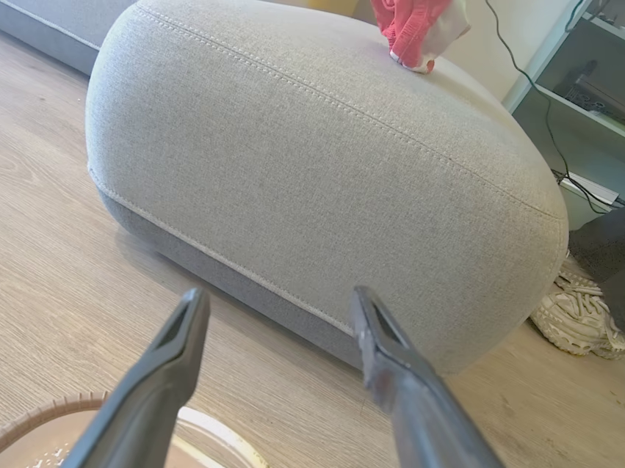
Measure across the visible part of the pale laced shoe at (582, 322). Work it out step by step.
True size ~ 14.6 cm
Opposite edges: (559, 349), (603, 300)
Size in pixels = sqrt((603 - 559)**2 + (349 - 300)**2) = 66 px
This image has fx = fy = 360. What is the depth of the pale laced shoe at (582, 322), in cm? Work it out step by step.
Distance from the camera = focal length * true size / size in pixels = 360 * 14.6 / 66 = 79.6 cm
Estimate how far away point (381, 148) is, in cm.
33.4
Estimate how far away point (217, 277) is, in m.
0.488
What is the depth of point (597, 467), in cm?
57.0
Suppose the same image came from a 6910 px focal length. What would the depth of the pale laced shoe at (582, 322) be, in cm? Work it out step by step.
Distance from the camera = focal length * true size / size in pixels = 6910 * 14.6 / 66 = 1528.6 cm
